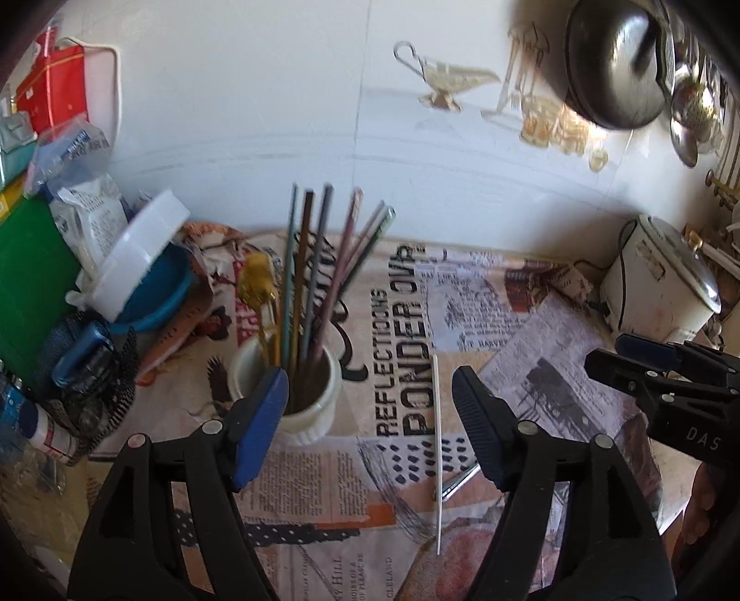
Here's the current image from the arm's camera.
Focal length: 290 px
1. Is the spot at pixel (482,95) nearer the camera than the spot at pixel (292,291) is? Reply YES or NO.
NO
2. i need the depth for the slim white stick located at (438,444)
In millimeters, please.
around 265 millimetres
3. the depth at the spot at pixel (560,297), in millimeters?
around 449 millimetres
